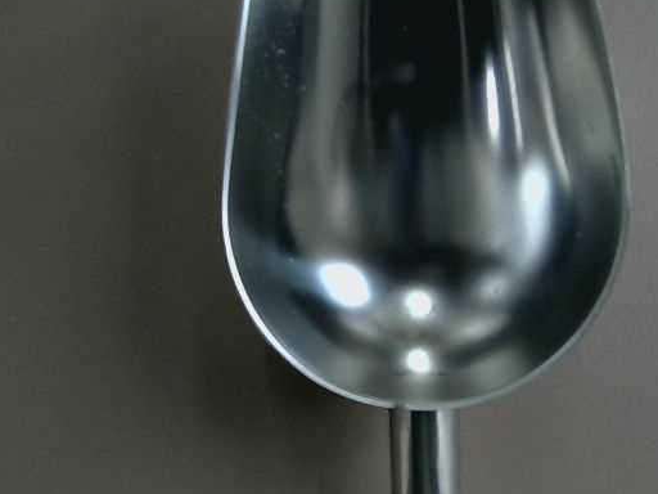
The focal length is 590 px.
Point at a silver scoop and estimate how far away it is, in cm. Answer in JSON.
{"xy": [426, 194], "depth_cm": 13.7}
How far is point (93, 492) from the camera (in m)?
0.189
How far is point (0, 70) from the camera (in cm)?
19.8
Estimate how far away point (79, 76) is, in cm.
19.6
